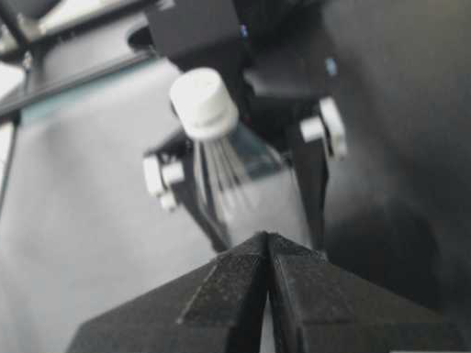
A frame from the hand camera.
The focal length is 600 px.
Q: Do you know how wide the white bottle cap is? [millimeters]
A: 31 mm
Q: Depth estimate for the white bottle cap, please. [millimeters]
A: 331 mm
